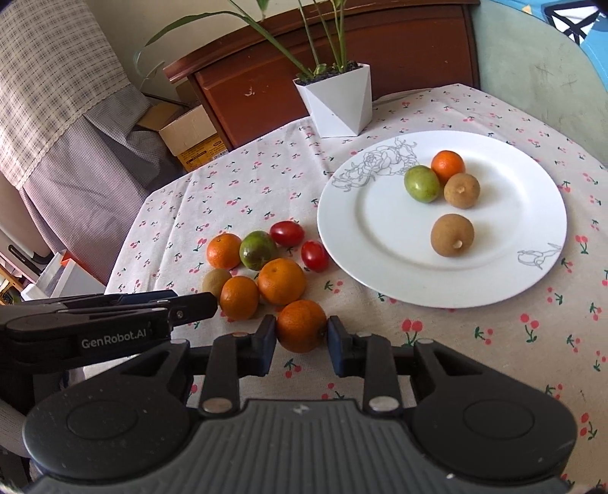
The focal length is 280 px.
**Question:** will need to grip the cherry tomato at (315, 258), how wide is it
Reply in plain English.
**Answer:** Close to 1.7 cm.

**Question:** Estimate how far from the lens the white plate at (374, 230) is. Reply in plain English.
**Answer:** About 20.7 cm.

**Question:** Range to the cherry tomato at (315, 258)? Reply in plain English.
**Answer:** I'd estimate 19.8 cm.

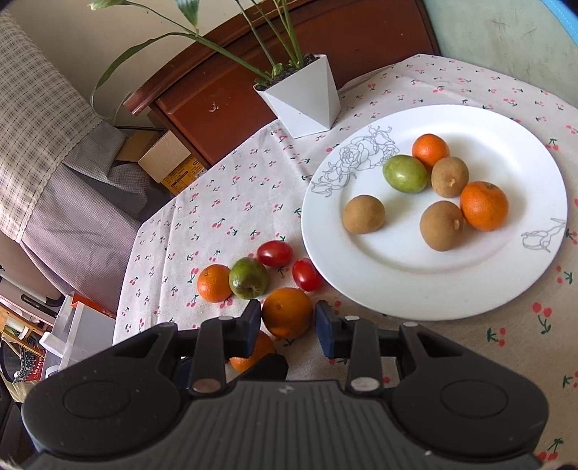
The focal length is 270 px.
**Question:** Estimate how far from the lens the orange at (482, 201) is. Reply in plain English.
**Answer:** About 11.7 cm.

**Question:** Range to the white faceted pot at (303, 100)? Reply in plain English.
**Answer:** I'd estimate 27.4 cm.

